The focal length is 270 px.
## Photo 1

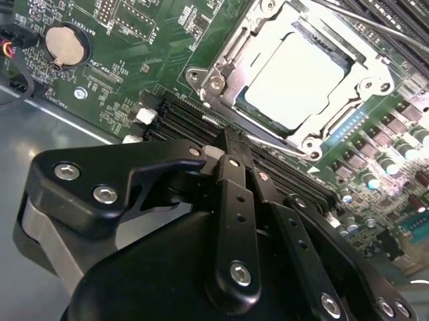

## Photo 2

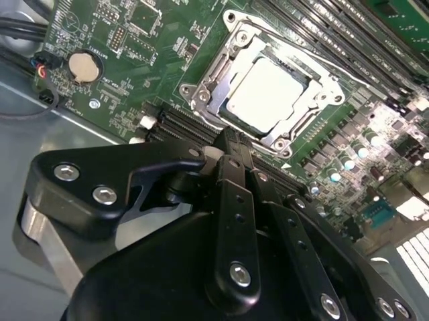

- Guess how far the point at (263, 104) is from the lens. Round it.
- 7 in
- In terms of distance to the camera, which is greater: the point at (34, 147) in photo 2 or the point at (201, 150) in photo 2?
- the point at (34, 147) in photo 2
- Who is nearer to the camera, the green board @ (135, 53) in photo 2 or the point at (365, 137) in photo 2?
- the green board @ (135, 53) in photo 2
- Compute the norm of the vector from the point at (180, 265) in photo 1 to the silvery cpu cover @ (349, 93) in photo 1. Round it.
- 5 in
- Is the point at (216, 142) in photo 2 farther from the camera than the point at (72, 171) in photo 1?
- yes
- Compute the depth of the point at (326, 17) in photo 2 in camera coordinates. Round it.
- 6 in
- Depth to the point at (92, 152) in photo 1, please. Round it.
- 3 in
